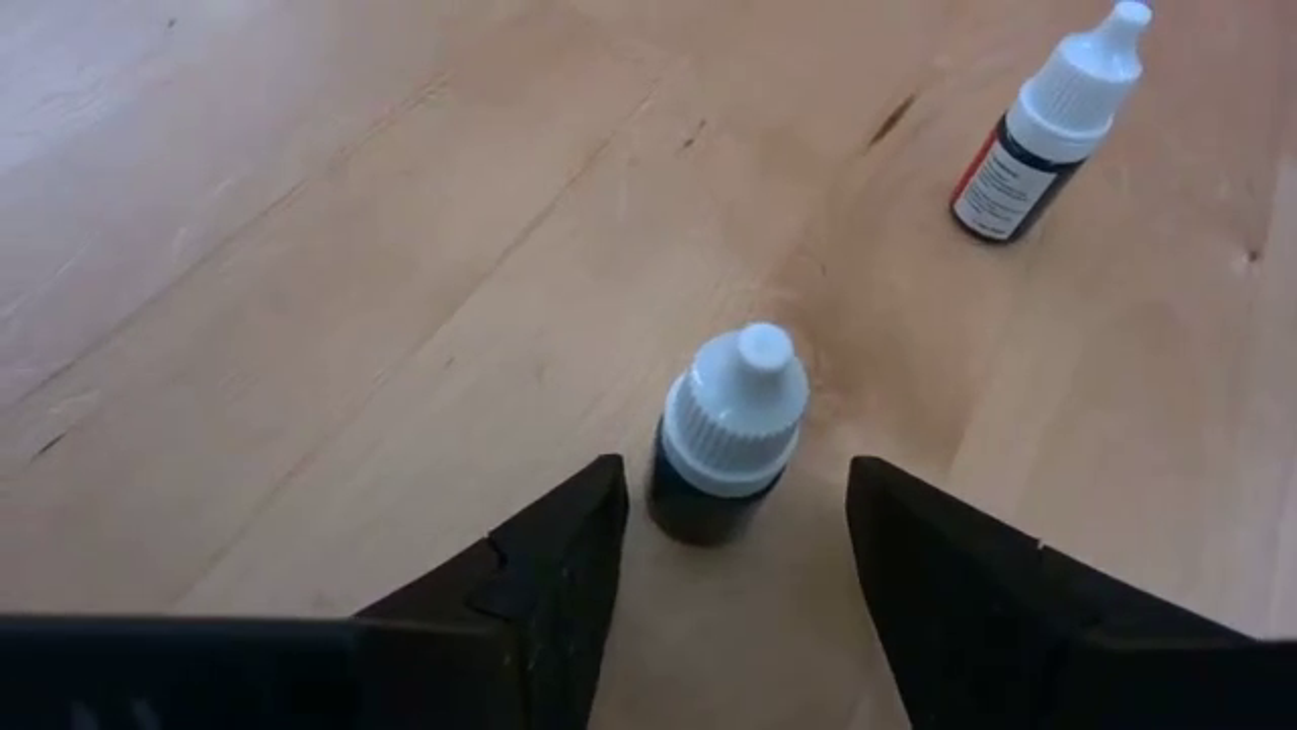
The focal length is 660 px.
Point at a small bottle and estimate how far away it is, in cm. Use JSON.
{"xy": [1050, 130], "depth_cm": 11.8}
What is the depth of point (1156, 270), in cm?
13.7
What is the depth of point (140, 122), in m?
0.13
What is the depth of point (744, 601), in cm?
9.6
